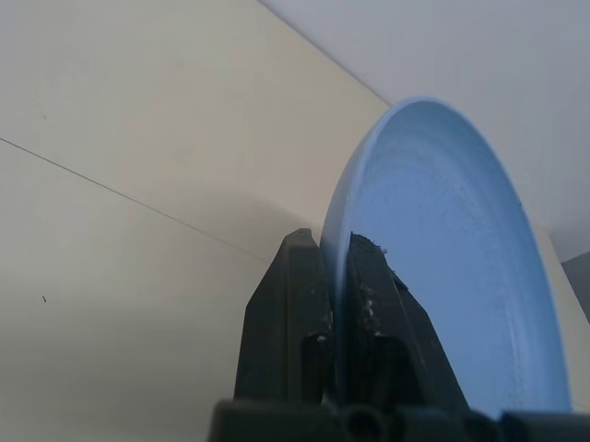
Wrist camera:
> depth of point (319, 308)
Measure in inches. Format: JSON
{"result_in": 2.6}
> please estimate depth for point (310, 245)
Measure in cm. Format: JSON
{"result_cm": 8.1}
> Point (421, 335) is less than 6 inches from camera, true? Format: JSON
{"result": true}
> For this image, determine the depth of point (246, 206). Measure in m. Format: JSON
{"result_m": 0.276}
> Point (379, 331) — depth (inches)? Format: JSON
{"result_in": 2.4}
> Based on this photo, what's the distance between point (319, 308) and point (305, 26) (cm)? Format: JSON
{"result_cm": 49.2}
